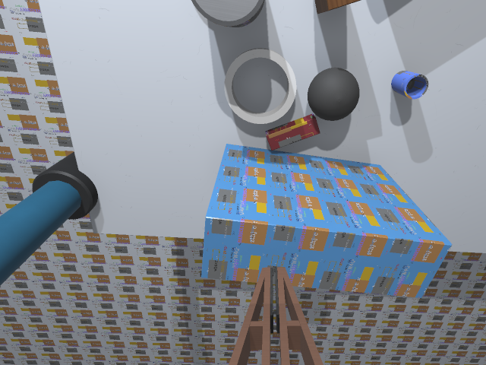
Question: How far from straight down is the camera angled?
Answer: Around 28 deg

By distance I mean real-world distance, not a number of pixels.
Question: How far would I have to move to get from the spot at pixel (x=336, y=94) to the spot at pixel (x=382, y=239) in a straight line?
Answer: Around 6.9 inches

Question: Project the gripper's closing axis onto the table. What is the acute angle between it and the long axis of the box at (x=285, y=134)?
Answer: Around 19 deg

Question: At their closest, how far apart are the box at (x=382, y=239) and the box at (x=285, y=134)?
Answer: Around 0.3 inches

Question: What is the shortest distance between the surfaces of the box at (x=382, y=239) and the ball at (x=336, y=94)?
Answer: Around 2.6 inches

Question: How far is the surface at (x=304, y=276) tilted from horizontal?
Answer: Around 0 deg

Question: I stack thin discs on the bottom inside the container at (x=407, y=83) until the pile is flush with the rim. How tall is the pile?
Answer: Around 1.5 inches

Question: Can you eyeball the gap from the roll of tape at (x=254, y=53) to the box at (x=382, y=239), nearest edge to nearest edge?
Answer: Around 1.7 inches

